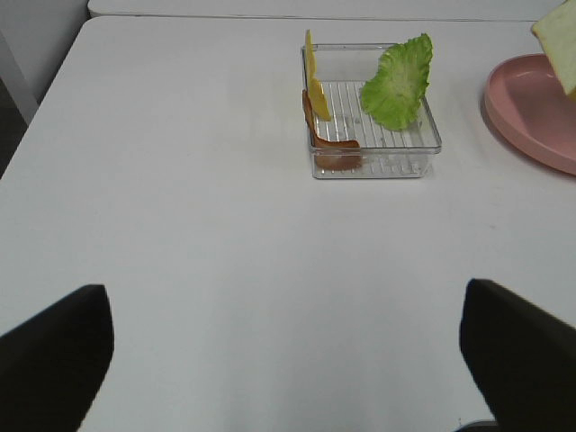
camera depth of the lettuce near (392, 94): 51.3 cm
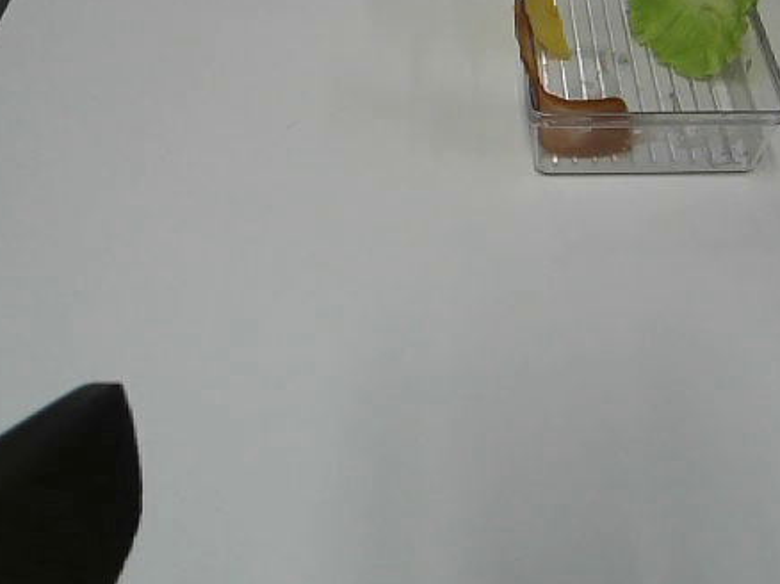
camera depth of the lettuce near (690, 11): 51.3 cm
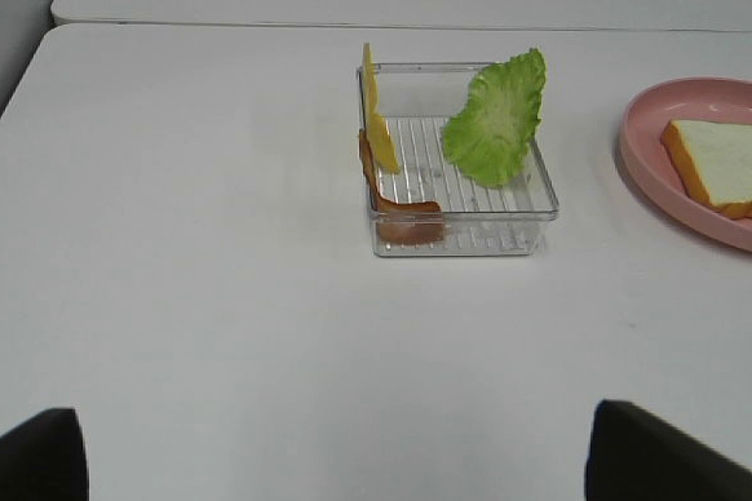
camera depth of the lettuce near (486, 138): 51.4 cm
